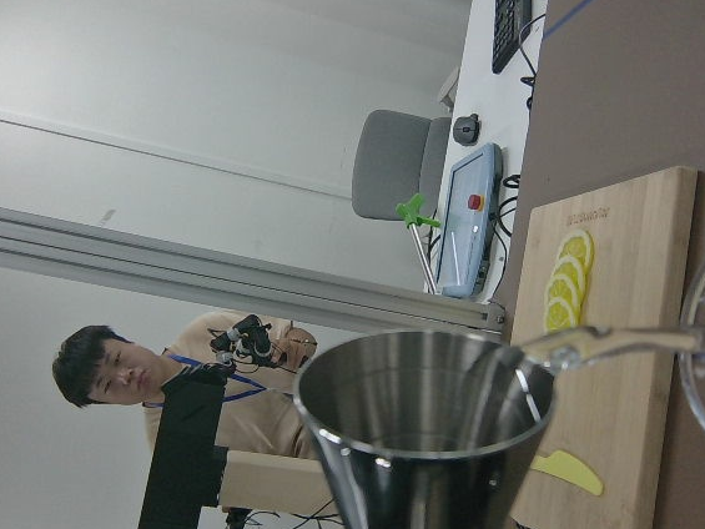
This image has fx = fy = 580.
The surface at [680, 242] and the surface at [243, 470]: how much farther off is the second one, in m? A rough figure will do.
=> Roughly 0.8 meters.
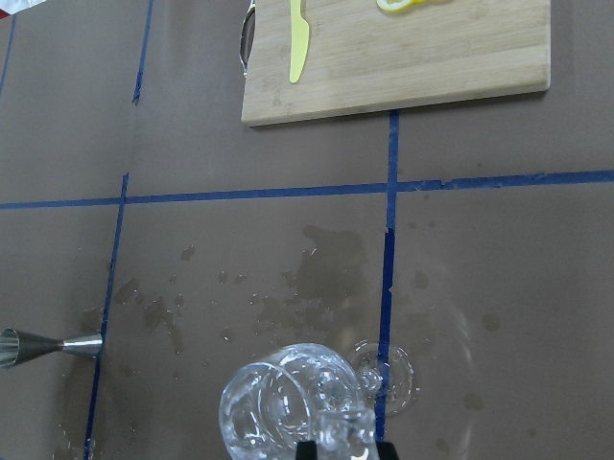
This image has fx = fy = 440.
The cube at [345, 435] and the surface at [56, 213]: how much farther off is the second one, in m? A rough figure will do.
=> Roughly 0.6 meters.
